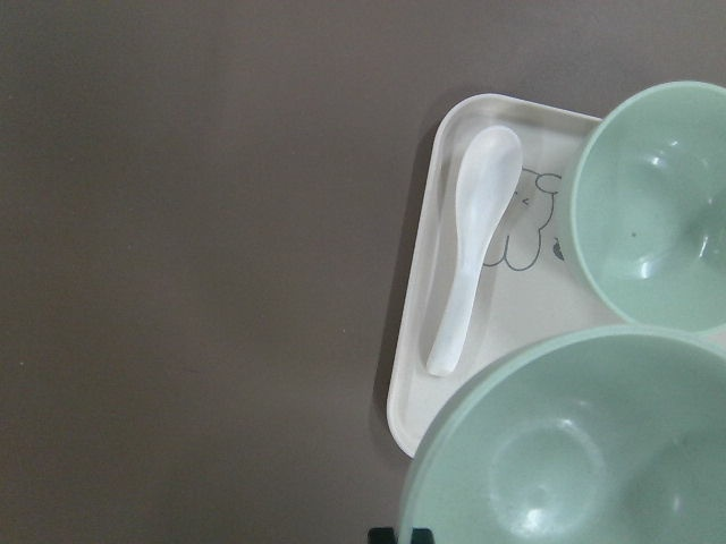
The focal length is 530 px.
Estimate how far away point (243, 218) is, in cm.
30.3
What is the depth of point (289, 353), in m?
0.31
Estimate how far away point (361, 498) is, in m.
0.32
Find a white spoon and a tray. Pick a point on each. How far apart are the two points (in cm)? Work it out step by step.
White spoon: at (490, 170), depth: about 30.5 cm
Tray: at (530, 300), depth: about 32.7 cm
Offset in the image plane: about 8.2 cm
Depth offset = 32.7 - 30.5 = 2.2 cm
Total distance = sqrt(offset in the image plane^2 + depth offset^2) = sqrt(8.2^2 + 2.2^2) = 8.5 cm
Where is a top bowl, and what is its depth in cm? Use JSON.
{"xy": [641, 220], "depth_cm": 32.8}
